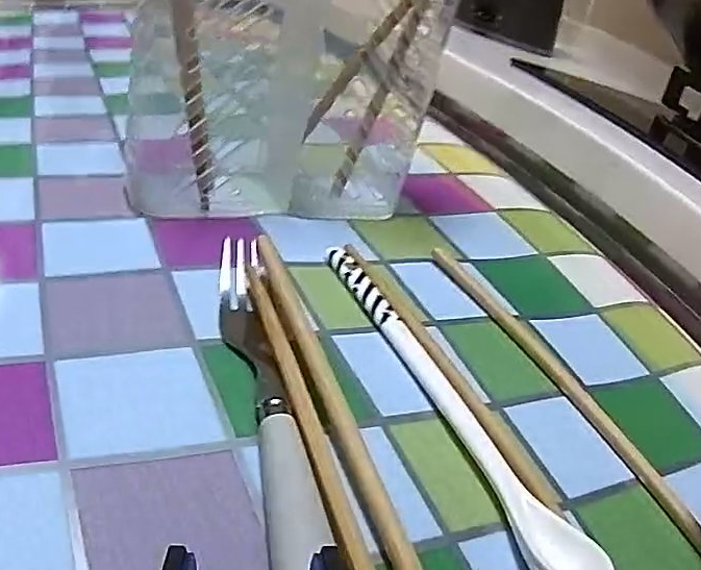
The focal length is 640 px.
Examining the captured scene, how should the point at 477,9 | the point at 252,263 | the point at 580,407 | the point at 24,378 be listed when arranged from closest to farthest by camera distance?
the point at 24,378
the point at 580,407
the point at 252,263
the point at 477,9

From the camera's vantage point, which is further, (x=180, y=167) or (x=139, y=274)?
(x=180, y=167)

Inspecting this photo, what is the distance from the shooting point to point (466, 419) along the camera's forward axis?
210 mm

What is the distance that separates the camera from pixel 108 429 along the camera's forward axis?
176 millimetres

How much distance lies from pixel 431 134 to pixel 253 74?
0.227 metres

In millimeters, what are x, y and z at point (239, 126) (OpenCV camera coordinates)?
(-49, -74, 286)

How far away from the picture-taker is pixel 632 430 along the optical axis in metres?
0.241

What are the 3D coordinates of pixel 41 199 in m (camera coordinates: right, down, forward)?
(-0.145, -0.045, 0.279)

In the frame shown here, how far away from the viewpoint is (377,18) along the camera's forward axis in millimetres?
281

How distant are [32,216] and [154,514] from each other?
17.3cm

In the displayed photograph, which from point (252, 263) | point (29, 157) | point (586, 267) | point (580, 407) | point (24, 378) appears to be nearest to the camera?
point (24, 378)

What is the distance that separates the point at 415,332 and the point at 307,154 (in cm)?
10.9

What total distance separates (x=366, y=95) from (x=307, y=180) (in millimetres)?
51

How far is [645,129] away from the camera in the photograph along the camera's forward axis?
1.703 feet

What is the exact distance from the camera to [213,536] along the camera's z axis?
0.154 meters

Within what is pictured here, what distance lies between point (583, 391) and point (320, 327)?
0.114m

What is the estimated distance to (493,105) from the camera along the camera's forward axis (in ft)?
1.679

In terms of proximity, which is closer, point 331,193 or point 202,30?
point 202,30

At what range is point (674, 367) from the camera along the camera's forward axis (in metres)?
0.289

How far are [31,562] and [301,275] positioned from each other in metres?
0.169

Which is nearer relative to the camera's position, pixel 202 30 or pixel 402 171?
pixel 202 30

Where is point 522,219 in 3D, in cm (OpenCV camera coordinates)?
(10.5, -4.2, 38.1)

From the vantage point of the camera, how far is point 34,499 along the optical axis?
0.484 feet
